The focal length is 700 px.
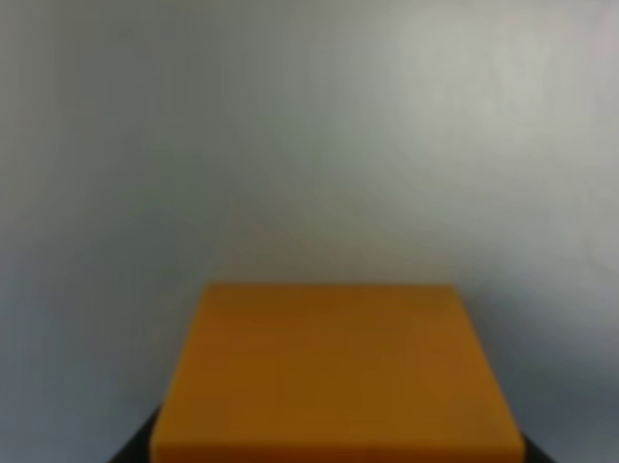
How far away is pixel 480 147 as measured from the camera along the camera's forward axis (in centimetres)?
10.2

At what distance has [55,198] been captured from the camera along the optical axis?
0.108m

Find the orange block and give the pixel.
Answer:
(336, 400)

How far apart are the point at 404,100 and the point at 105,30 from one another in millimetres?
43

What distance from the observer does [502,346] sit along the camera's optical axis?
113 mm

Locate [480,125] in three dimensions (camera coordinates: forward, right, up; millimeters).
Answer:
(100, 24, 15)

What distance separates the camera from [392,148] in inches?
4.02

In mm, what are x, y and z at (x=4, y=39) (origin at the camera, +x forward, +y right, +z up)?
(100, -43, 27)

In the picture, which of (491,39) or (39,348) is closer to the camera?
(491,39)

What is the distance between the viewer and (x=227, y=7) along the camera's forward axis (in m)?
0.096

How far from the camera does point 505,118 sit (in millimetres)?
100

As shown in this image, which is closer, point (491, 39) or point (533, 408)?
point (491, 39)

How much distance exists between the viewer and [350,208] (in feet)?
0.347

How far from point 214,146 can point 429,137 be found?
3.1 cm

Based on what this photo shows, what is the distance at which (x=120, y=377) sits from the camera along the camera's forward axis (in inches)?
4.67

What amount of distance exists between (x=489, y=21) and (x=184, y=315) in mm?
64

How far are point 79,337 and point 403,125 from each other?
6.3 centimetres
